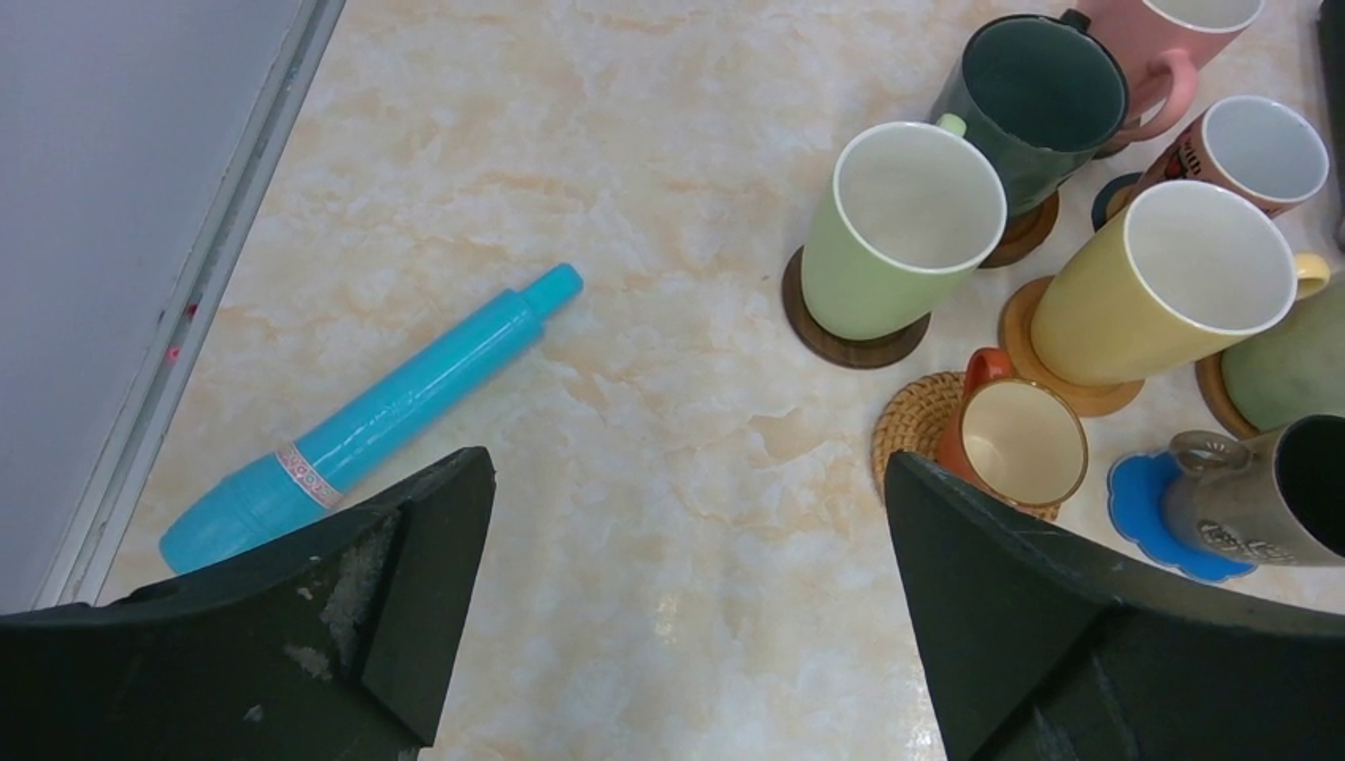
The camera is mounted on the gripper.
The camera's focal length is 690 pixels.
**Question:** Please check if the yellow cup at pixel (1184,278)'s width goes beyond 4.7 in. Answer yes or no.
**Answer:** No.

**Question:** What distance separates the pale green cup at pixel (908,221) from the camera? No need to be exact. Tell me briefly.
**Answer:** Estimated at 14 in.

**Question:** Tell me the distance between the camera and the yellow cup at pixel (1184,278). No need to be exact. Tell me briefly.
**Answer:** About 14 in from the camera.

